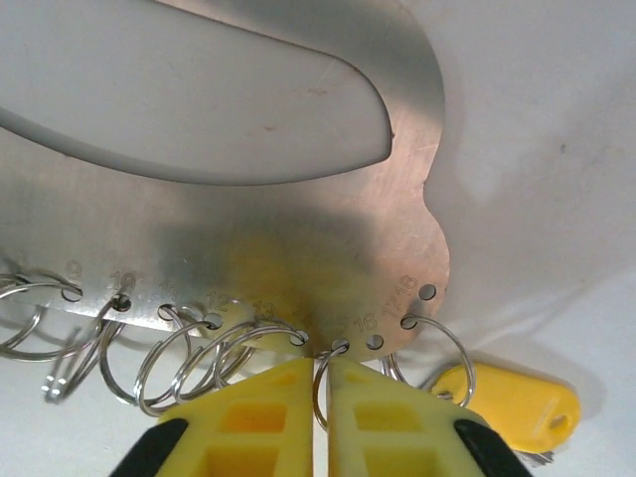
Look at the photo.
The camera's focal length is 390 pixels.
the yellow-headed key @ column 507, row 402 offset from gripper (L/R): right by 0.05 m
